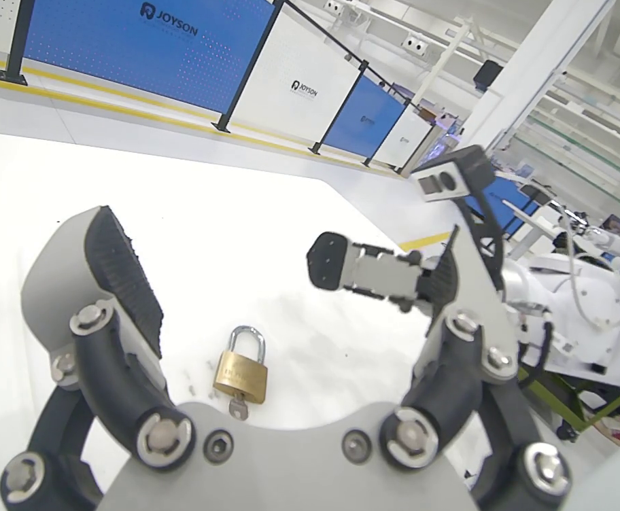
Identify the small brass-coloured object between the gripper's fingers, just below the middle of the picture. A padlock
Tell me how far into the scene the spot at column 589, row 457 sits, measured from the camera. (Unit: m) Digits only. 1.81
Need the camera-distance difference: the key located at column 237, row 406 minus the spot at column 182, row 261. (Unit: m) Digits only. -0.09
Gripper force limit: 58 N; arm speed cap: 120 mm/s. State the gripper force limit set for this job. The gripper force limit is 58 N.
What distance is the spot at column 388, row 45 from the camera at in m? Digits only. 6.55
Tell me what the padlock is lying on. A white tabletop
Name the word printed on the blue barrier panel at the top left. JOYSON
